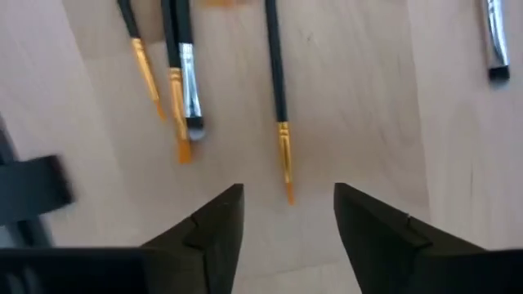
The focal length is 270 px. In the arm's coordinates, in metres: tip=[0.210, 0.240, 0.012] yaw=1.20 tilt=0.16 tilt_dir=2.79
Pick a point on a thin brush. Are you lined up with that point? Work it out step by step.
Thin brush: at (278, 97)
Where the gripper would land: (285, 181)
Offset right in the image ≈ -0.003 m
Offset up in the image ≈ 0.038 m
Image right, in the arm's axes = (cos(yaw), sin(yaw)) = (cos(1.20), sin(1.20)) = (0.362, 0.932)
Image up, in the arm's axes = (-sin(yaw), cos(yaw)) = (-0.932, 0.362)
Move = offset right × image right + offset up × image up = -0.003 × (0.362, 0.932) + 0.038 × (-0.932, 0.362) = (-0.037, 0.011) m
Goal = tip + move = (0.210, 0.240) + (-0.037, 0.011) = (0.173, 0.251) m
Length of the move = √((-0.037)² + 0.011²) = 0.039 m
Lined up (within 0.02 m)? 0.039 ≥ 0.02, so no
